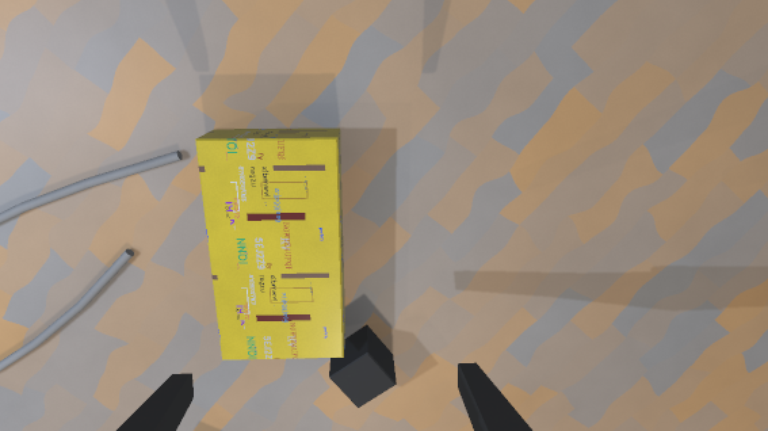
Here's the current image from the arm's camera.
side shift to align with the box seen at x=275, y=240 (inches)	left by 1
fingertip advance needed to reach the box seen at x=275, y=240 (inches)	3
Wrist image vertical direction from the tool axis for the box seen at x=275, y=240	up
lateral gap from the gripper to the spot at pixel x=763, y=355 (inches)	right by 10
the cube seen at x=363, y=367 forward separation from the fingertips along the gripper's pointing direction (inches)	3
remaining end effector advance to the spot at pixel x=763, y=355 (inches)	4
forward fingertip travel left to the spot at pixel x=336, y=41 (inches)	3
pre-approach end effector alignment for the spot at pixel x=336, y=41 (inches)	right by 0 / up by 5
